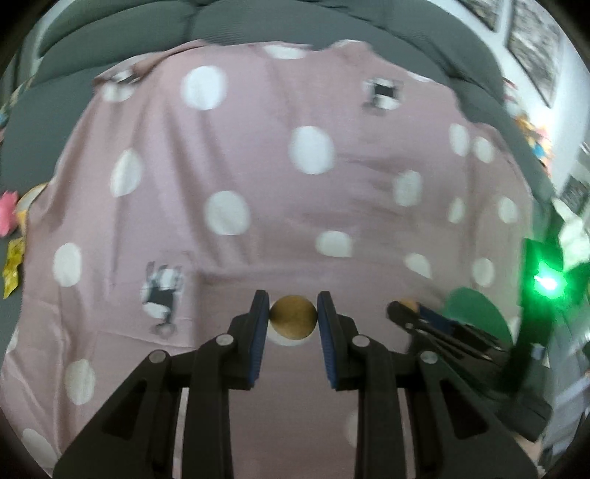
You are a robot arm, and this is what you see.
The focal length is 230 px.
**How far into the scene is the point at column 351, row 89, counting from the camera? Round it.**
About 29 centimetres

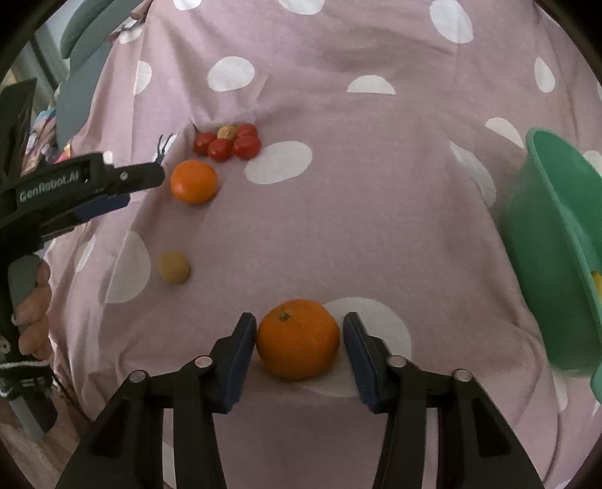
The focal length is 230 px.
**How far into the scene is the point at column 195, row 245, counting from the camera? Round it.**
About 18 centimetres

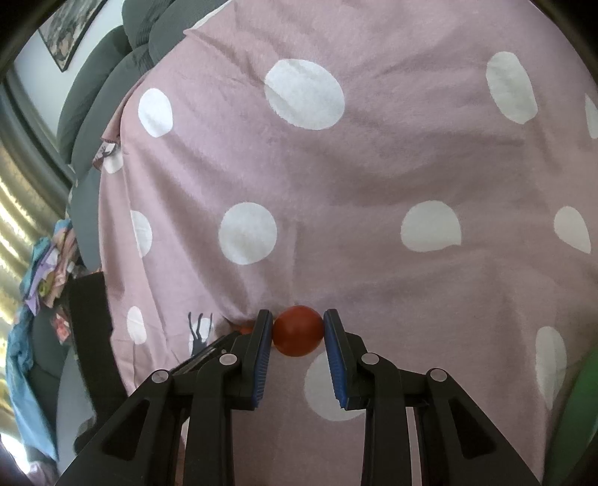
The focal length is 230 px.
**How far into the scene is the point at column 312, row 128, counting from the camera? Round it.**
About 18 centimetres

